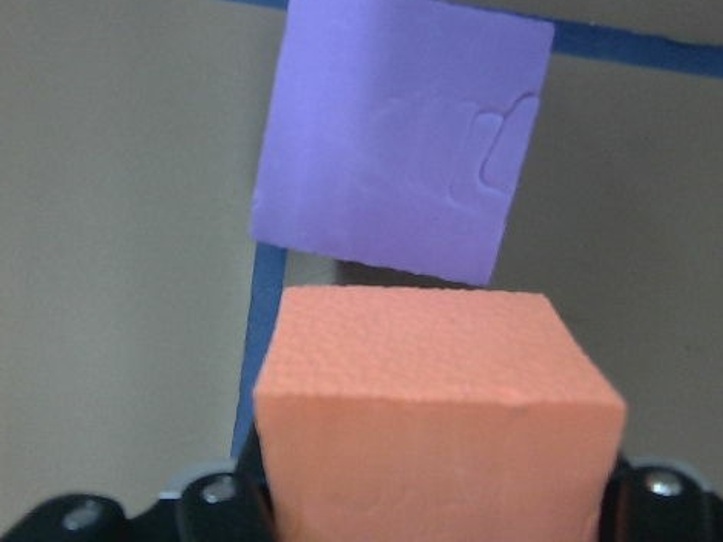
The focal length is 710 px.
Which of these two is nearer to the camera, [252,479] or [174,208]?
[252,479]

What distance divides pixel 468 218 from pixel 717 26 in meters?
0.111

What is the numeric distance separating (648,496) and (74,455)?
19.3 cm

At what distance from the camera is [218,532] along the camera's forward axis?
0.098 metres

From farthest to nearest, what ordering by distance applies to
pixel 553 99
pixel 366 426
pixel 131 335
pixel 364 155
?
pixel 131 335, pixel 553 99, pixel 364 155, pixel 366 426

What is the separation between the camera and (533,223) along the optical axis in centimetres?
21.6

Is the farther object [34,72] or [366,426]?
[34,72]

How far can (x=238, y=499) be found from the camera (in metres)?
0.105

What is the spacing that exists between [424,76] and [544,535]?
91mm

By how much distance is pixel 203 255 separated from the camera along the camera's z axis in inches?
8.82

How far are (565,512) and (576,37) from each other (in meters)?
0.144

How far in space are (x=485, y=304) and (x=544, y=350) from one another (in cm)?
2.0

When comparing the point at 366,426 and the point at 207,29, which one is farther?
the point at 207,29

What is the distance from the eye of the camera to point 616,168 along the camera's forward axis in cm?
21.2

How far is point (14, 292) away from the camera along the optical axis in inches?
9.02

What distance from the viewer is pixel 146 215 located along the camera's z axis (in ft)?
0.730

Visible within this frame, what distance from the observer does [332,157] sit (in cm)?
15.1

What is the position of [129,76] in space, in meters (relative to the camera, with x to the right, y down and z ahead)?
(-0.071, -0.059, 0.215)

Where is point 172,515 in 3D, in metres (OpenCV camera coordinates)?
(-0.029, 0.038, 0.112)

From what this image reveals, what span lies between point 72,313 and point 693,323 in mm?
195

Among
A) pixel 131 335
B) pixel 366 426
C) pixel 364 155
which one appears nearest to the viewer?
pixel 366 426

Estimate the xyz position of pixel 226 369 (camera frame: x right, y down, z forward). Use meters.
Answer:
(-0.043, 0.032, 0.230)

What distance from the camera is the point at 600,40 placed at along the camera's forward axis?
0.206 meters
